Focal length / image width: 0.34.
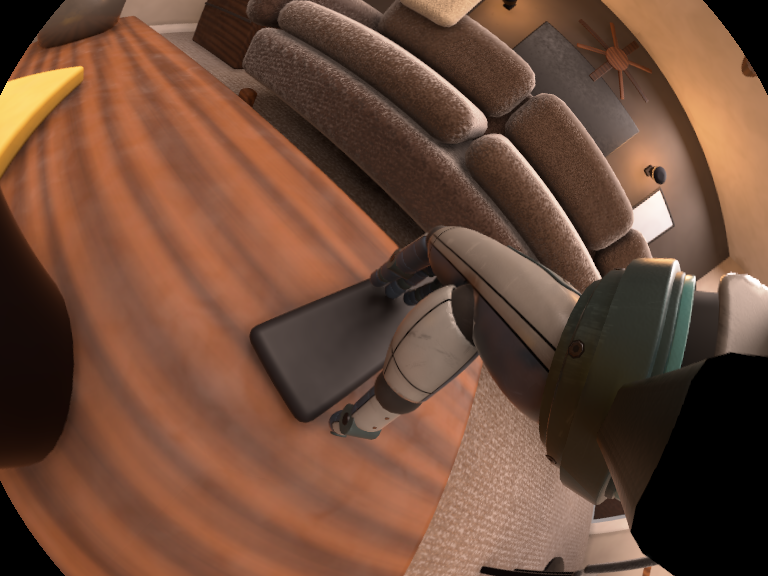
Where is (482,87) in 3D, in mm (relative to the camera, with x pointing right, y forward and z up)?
(513, 997, 1045)

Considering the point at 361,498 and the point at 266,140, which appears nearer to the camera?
the point at 361,498

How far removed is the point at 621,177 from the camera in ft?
6.255

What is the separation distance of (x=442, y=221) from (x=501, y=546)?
4.879 feet

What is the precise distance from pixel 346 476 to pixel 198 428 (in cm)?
10.1

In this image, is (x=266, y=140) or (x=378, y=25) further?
(x=378, y=25)

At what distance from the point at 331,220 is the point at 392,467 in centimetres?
22.9

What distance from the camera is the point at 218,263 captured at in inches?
6.32

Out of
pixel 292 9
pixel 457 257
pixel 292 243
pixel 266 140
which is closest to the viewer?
pixel 457 257

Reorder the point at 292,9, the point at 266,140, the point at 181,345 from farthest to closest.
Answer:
1. the point at 292,9
2. the point at 266,140
3. the point at 181,345

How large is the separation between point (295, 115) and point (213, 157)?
1463mm

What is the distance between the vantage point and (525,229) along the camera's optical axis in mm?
746

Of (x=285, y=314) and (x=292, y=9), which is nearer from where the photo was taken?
(x=285, y=314)

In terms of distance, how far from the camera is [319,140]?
127.3 centimetres

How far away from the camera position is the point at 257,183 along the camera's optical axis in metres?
0.214

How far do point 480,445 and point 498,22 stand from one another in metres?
3.744

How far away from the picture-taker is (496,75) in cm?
92.3

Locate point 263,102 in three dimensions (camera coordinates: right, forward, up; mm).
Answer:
(-722, 1156, 1112)

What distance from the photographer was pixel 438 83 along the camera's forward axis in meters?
0.618

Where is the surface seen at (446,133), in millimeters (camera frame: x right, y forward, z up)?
(195, 692, 481)

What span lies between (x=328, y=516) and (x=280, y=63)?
3.996ft

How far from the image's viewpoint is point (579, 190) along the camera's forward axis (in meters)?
1.060

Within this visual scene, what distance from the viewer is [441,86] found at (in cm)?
62.0
